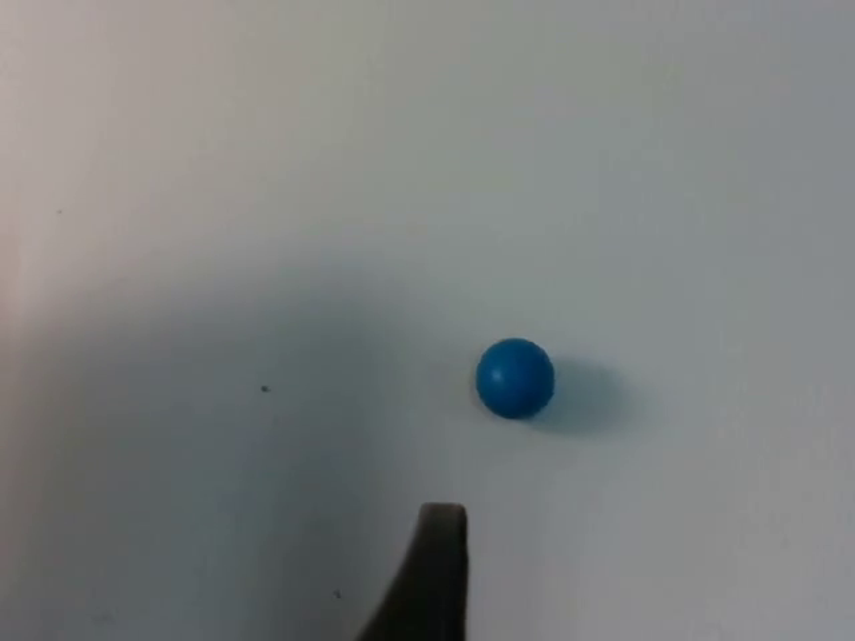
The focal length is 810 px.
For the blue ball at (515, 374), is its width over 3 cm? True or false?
true

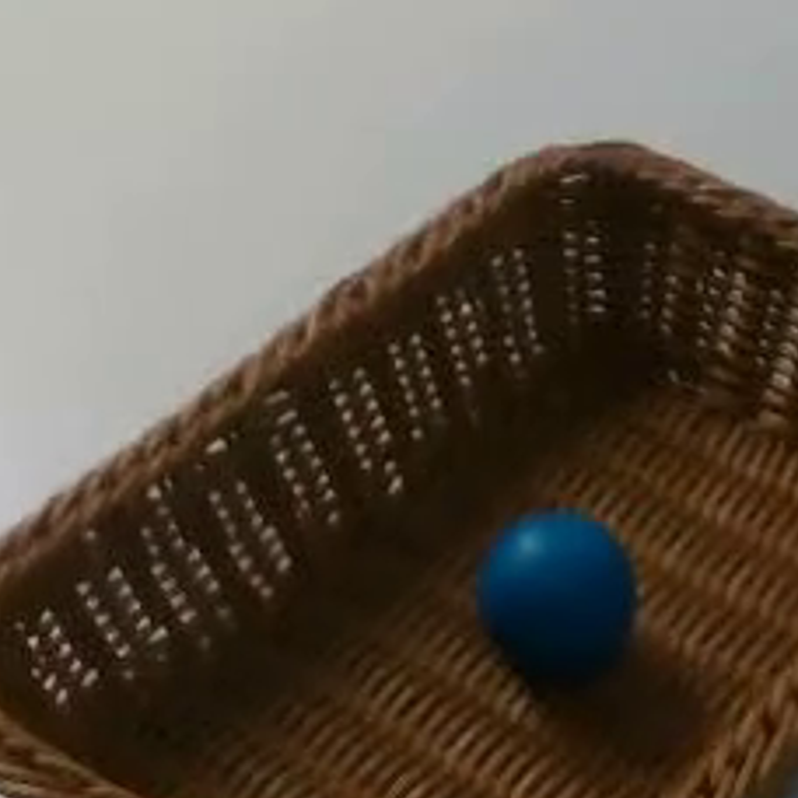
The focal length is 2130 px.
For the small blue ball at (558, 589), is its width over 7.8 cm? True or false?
false

